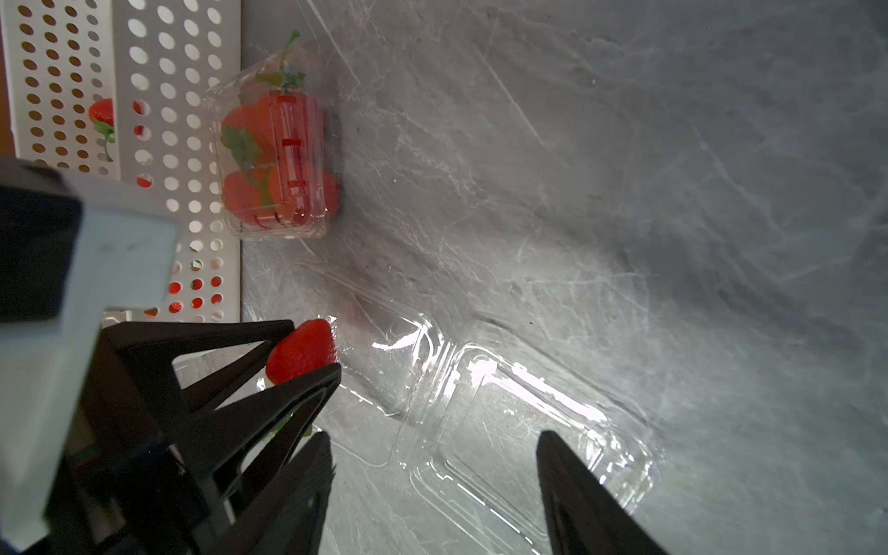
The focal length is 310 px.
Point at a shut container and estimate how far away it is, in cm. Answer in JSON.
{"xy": [274, 163], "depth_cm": 18.9}
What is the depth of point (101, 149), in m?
0.36
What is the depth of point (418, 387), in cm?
20.5
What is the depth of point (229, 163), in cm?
21.5
